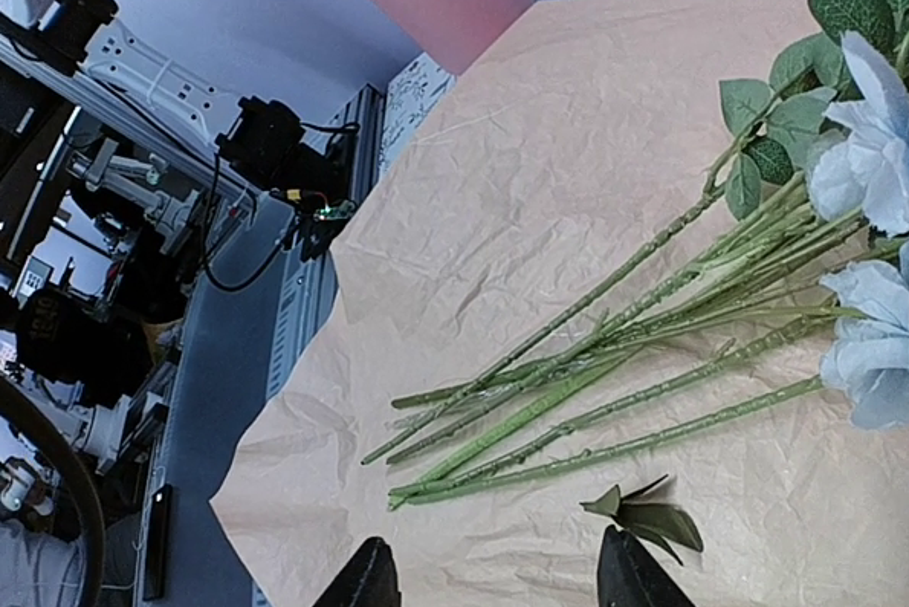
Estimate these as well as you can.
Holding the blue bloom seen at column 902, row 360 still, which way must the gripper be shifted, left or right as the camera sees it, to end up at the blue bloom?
right
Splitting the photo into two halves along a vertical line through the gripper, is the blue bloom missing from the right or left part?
left
